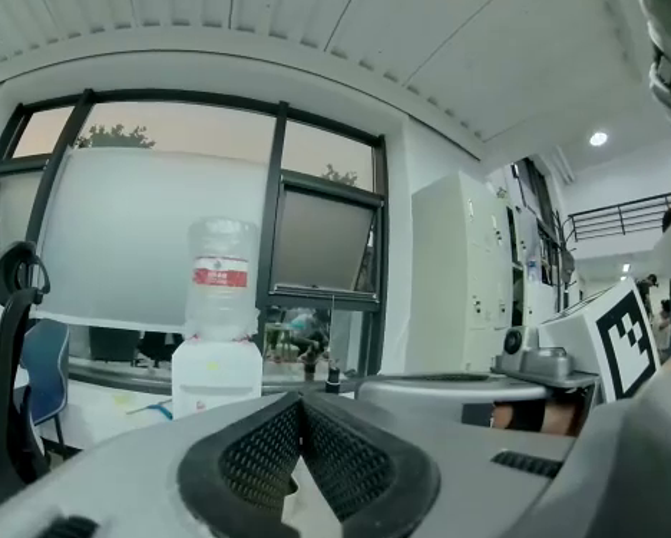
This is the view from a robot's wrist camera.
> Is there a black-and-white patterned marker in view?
Yes, there is one on a white surface on the right side.
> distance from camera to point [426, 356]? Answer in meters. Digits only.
1.25
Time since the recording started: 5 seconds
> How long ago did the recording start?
The recording started 5 seconds ago.
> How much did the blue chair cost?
The photo can't show what the chair cost, so I can't tell.
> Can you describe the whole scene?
This is an indoor space with white walls, large dark-framed windows and a ribbed white ceiling, seen from behind a gripper with black textured fingers. A water dispenser with a large bottle stands by the windows, with chairs to the left and tall pale lockers to the right. A black-and-white square marker on a white surface is also visible on the right.
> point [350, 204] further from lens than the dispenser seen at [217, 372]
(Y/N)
Y
